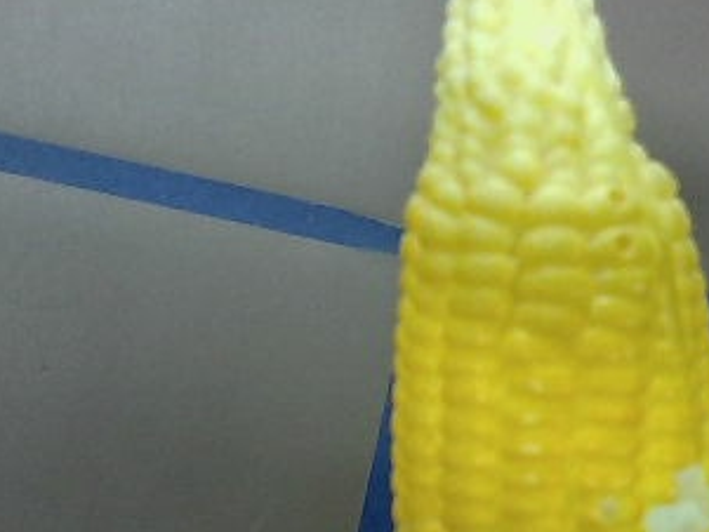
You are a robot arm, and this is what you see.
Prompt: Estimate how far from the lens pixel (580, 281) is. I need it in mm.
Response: about 125 mm

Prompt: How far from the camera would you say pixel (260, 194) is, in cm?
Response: about 30.7 cm

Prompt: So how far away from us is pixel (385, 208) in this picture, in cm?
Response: about 30.6 cm

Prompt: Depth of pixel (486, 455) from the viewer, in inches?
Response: about 4.9 in

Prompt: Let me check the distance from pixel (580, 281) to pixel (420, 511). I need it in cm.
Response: about 3.4 cm

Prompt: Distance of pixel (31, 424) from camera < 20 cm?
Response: no

